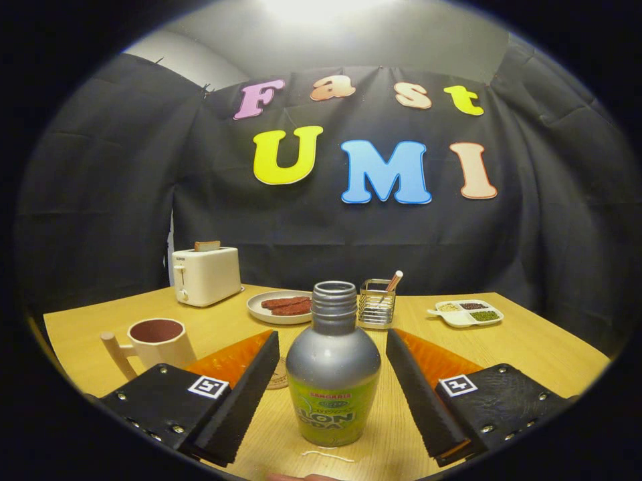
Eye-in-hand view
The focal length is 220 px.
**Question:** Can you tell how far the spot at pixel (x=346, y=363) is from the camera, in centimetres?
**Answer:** 10.9 centimetres

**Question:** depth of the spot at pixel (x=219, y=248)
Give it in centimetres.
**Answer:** 61.7 centimetres

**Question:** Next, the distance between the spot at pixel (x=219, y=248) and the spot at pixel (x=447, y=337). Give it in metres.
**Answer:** 0.647 metres

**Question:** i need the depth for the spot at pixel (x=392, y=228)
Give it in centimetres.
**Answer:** 72.7 centimetres

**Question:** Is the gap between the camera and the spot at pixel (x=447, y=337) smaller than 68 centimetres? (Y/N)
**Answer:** Y

